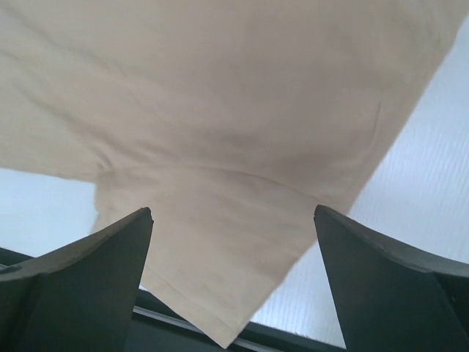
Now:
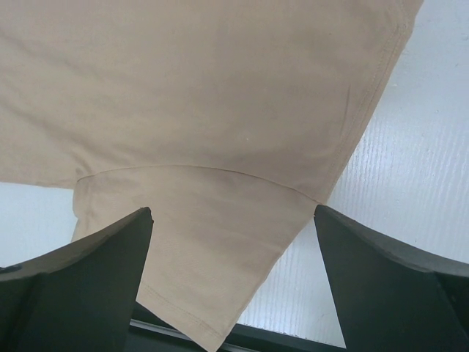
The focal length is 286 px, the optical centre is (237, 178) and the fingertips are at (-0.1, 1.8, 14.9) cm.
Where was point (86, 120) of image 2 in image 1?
[109, 116]
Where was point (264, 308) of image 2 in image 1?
[278, 308]
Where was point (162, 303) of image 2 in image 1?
[177, 298]
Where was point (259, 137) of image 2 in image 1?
[285, 144]
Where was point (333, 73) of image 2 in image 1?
[366, 84]
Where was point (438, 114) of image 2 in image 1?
out of view
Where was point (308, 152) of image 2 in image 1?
[334, 161]
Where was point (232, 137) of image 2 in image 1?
[258, 142]
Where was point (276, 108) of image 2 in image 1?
[305, 116]
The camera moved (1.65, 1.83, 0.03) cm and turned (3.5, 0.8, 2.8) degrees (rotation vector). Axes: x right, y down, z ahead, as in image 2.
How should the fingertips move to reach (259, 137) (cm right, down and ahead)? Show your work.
Same point in image 1: (285, 144)
Lens distortion: small
With the camera's turn undone = (285, 144) rotated by (-3.5, -0.8, -2.8) degrees = (279, 159)
Shift in y = 159 − 137 = 22 px
Pixels from centre = 159 − 178 = -19 px
Depth = (focal length × move down − pixels from centre × move ahead) ÷ shift = (286 × 1.83 − (-19) × 0.03) ÷ 22 = (523.38 − (-0.57)) ÷ 22 = 523.95 ÷ 22 = 23.8 cm
Right of the camera = (x − centre x) × depth ÷ focal length = (259 − 237) × 23.8 ÷ 286 = 1.8 cm
Down from the camera = (y − centre y) × depth ÷ focal length = (137 − 178) × 23.8 ÷ 286 = -3.4 cm
Offset = (right, down, depth) − fingertips = (1.8, -3.4, 23.8) − (-0.1, 1.8, 14.9) = (1.9, -5.2, 8.9) cm
Would closing now pinch that exact spot? no
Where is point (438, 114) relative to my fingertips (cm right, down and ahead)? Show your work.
Same point in image 1: out of view, so can't triangulate
Depth ≈ 21.0 cm
Right of the camera = (x − centre x) × depth ÷ focal length = (438 − 237) × 21.0 ÷ 286 = 14.8 cm
Down from the camera = (y − centre y) × depth ÷ focal length = (114 − 178) × 21.0 ÷ 286 = -4.7 cm
Offset = (right, down, depth) − fingertips = (14.8, -4.7, 21.0) − (-0.1, 1.8, 14.9) = (14.9, -6.5, 6.1) cm
Would closing now pinch that exact spot? no
